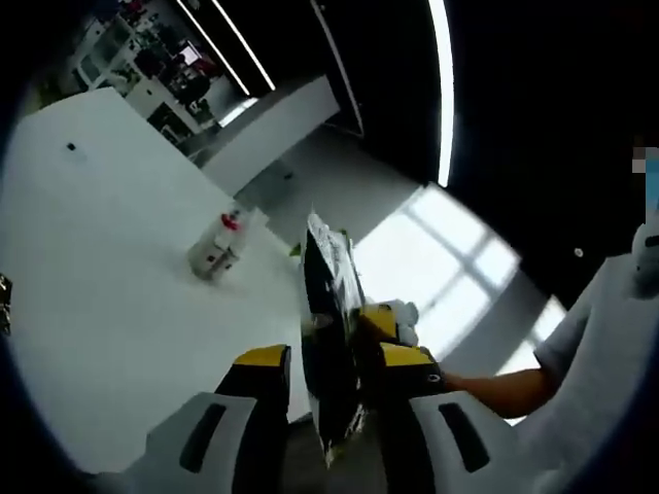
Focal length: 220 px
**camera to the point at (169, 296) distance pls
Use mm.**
270 mm.

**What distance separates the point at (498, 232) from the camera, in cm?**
218.1 cm.

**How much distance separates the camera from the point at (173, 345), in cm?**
21.3 cm.

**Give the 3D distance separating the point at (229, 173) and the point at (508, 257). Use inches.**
148.8 in.

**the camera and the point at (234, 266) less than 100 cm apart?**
Yep.

